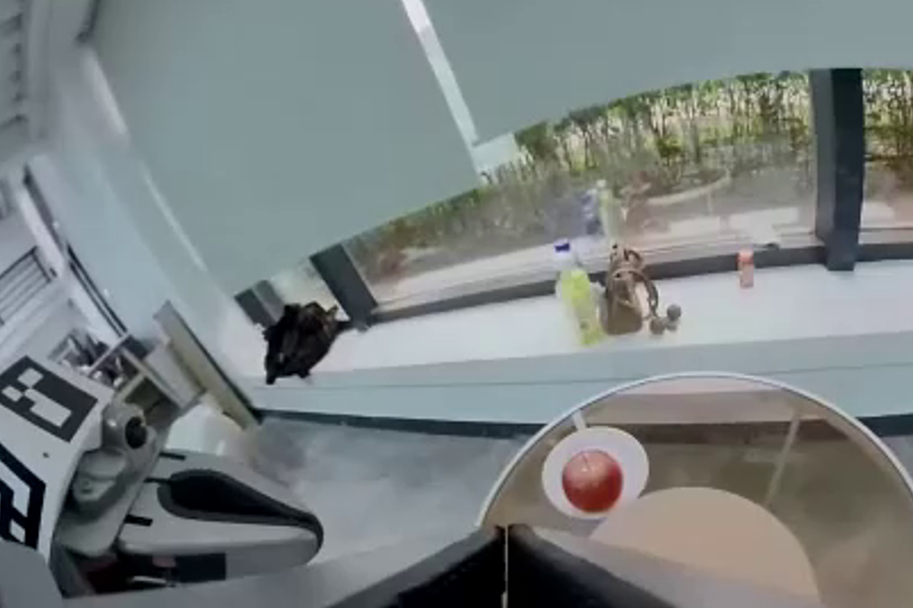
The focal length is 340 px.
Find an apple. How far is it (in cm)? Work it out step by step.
Position in the image: (593, 479)
Edge pixels: (563, 481), (622, 481)
Apparent span = 622 - 563 = 59 px
Real span: about 7.7 cm
Distance from the camera = focal length * real span / apparent span = 340 * 7.7 / 59 = 44.4 cm
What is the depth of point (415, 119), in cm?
75.6
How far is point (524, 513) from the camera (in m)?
0.49
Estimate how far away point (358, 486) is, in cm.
132.9
